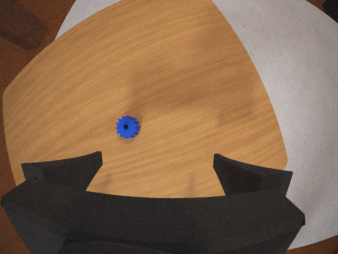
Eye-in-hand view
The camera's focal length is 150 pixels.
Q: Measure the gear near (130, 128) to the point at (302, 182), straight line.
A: Approximately 0.301 meters
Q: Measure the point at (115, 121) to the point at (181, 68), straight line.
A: Approximately 0.125 meters
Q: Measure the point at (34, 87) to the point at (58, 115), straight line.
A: Approximately 0.115 meters
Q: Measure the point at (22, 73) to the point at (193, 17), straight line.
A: Approximately 0.417 meters
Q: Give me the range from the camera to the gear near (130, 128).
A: Approximately 0.194 meters
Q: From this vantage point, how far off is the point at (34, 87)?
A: Approximately 0.240 meters
